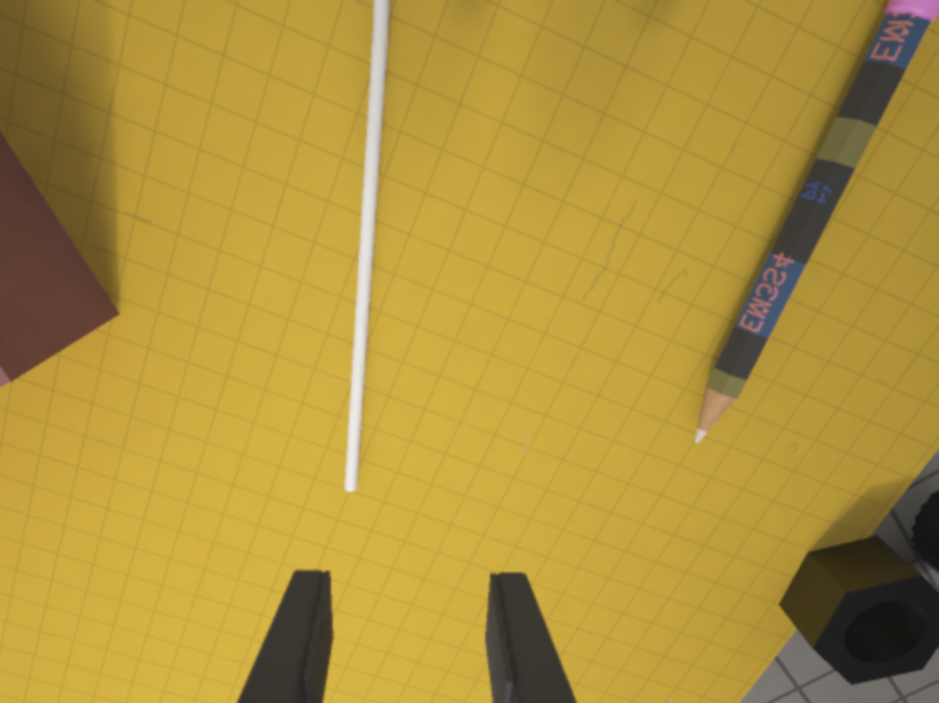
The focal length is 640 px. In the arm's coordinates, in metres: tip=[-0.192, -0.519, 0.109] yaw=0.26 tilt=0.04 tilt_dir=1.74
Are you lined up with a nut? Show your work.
Nut: at (855, 587)
Spot straight below the gripper: (412, 427)
Gap right in the picture ≈ 0.112 m
Gap up in the picture ≈ -0.035 m
Picture right, in the arm's axes = (cos(yaw), sin(yaw)) = (cos(0.26), sin(0.26)) = (0.966, 0.257)
Picture up, in the arm's axes = (-sin(yaw), cos(yaw)) = (-0.257, 0.966)
Move = gap right * picture right + gap up * picture up = 0.112 * (0.966, 0.257) + (-0.035) * (-0.257, 0.966) = (0.117, -0.005) m
Target = tip + move = (-0.192, -0.519) + (0.117, -0.005) = (-0.075, -0.524) m
Distance to move = sqrt(0.117^2 + (-0.005)^2) = 0.117 m
Lined up (within 0.02 m)? 0.117 >= 0.02, so no
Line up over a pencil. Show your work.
Pencil: at (816, 201)
Spot straight below the gripper: (412, 427)
Gap right in the picture ≈ 0.084 m
Gap up in the picture ≈ 0.057 m
Picture right, in the arm's axes = (cos(yaw), sin(yaw)) = (cos(0.26), sin(0.26)) = (0.966, 0.257)
Picture up, in the arm's axes = (-sin(yaw), cos(yaw)) = (-0.257, 0.966)
Move = gap right * picture right + gap up * picture up = 0.084 * (0.966, 0.257) + 0.057 * (-0.257, 0.966) = (0.066, 0.077) m
Target = tip + move = (-0.192, -0.519) + (0.066, 0.077) = (-0.126, -0.442) m
Distance to move = sqrt(0.066^2 + 0.077^2) = 0.101 m
Lined up to begin with (within 0.02 m)? 0.101 >= 0.02, so no
